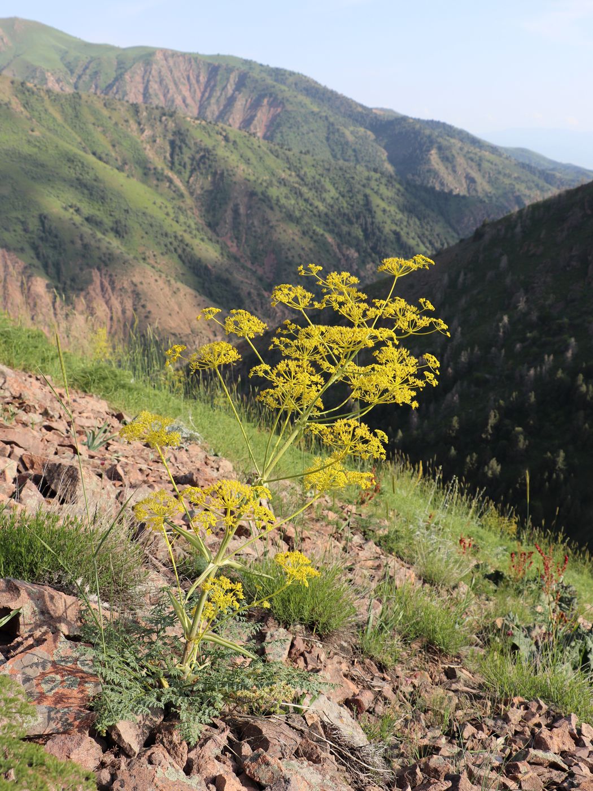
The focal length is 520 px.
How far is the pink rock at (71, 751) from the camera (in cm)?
178.7
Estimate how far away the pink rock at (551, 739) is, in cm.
265.8
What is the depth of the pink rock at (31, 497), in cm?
314.6
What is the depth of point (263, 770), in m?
2.008
